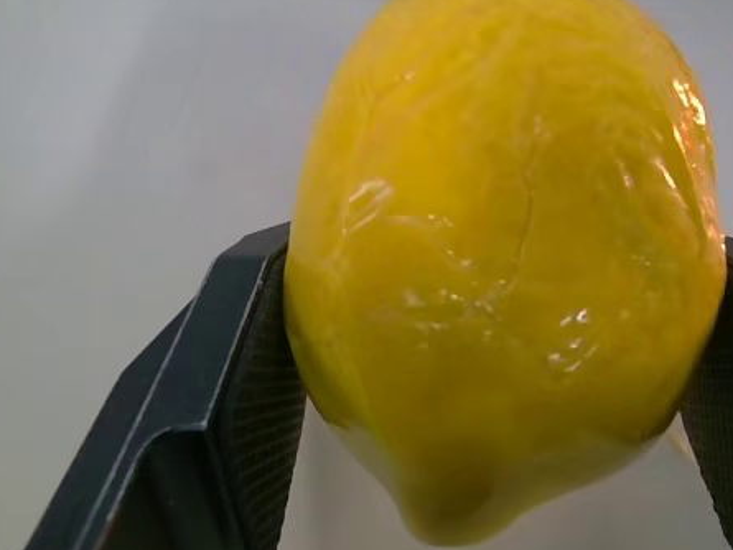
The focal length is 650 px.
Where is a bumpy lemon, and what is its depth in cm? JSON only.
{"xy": [506, 265], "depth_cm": 6.3}
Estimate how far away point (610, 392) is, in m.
0.063
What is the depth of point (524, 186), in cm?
6.4
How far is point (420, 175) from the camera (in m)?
0.065
